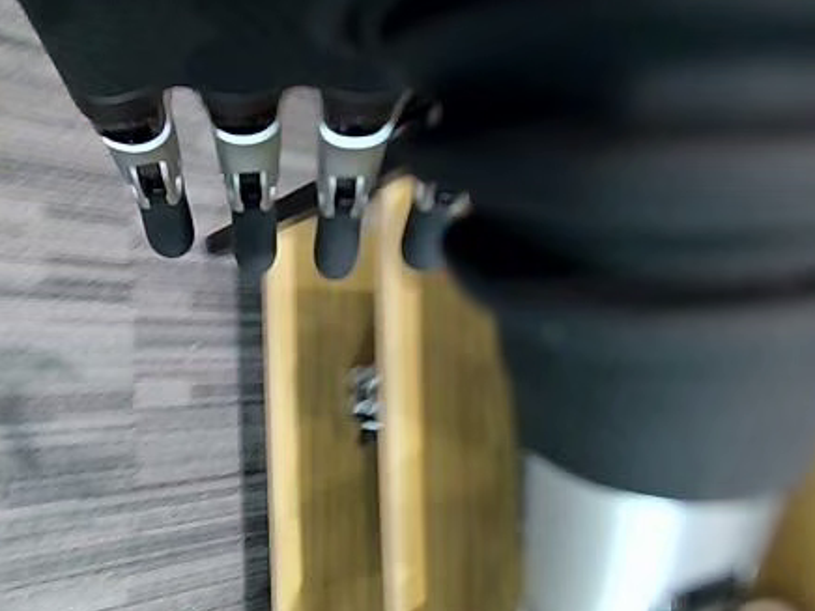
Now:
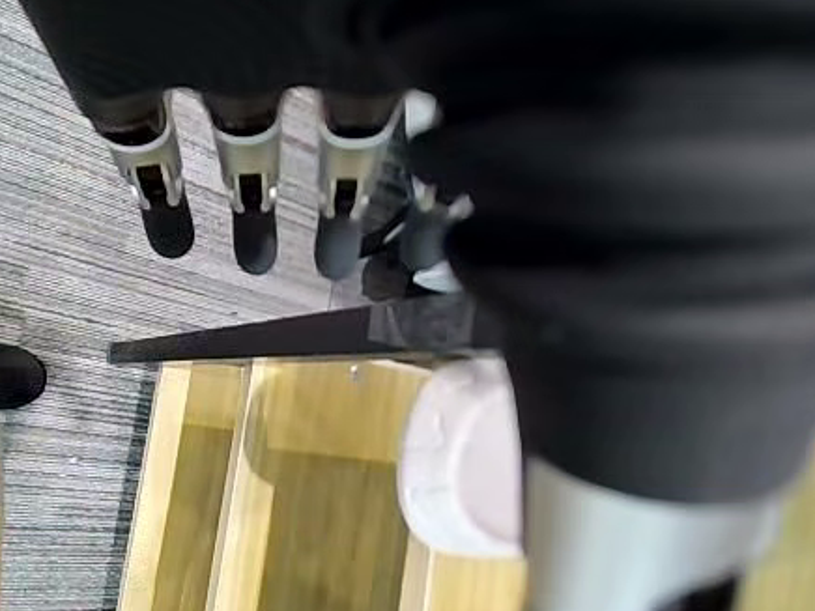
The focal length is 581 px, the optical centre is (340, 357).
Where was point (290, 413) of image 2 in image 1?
hidden
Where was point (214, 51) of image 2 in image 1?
on the gripper
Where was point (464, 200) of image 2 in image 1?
on the gripper
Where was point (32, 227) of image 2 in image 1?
hidden
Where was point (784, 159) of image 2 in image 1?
on the gripper
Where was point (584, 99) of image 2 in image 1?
on the gripper
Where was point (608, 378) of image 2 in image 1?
on the gripper
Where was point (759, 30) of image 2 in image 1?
on the gripper
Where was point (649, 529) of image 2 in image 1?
on the gripper
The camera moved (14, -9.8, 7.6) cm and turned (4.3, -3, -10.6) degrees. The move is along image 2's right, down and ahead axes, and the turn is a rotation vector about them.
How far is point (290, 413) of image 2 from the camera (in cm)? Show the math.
In image 1: hidden, so can't triangulate
Depth ≈ 39.7 cm
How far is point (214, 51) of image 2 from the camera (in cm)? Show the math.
In image 1: it moves with the camera, so can't triangulate
Depth ≈ 7.2 cm
